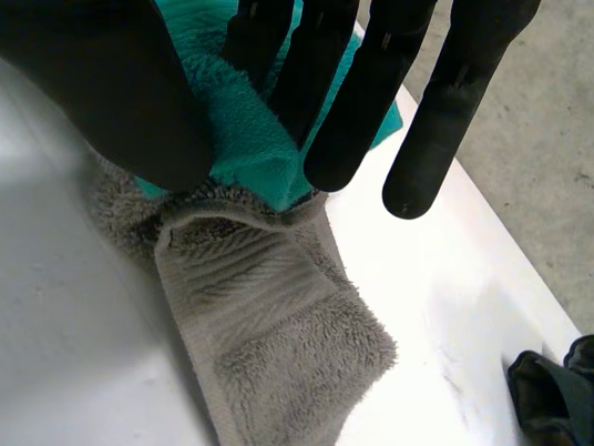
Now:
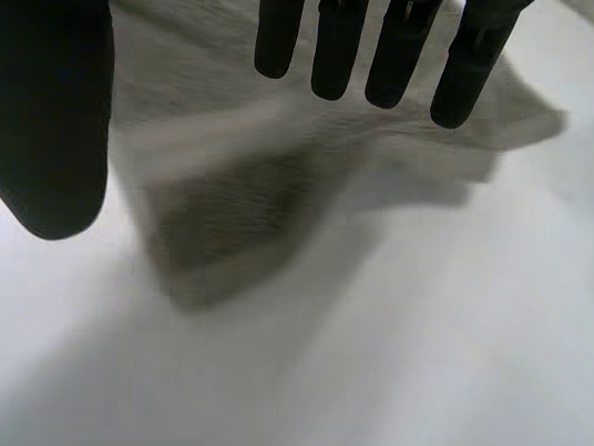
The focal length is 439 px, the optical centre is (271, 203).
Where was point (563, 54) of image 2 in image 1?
[468, 210]
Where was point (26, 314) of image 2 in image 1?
out of view
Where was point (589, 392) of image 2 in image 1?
out of view
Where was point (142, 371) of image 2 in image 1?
out of view
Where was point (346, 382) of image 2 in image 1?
out of view
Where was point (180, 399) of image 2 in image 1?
out of view
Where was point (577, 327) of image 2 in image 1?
out of view
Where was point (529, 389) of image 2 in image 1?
out of view
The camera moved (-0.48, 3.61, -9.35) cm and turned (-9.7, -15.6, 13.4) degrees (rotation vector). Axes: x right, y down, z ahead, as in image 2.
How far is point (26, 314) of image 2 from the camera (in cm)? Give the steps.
In image 1: out of view, so can't triangulate
Estimated depth ≈ 17.0 cm
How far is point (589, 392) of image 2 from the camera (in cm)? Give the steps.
In image 1: out of view, so can't triangulate
Estimated depth ≈ 24.1 cm
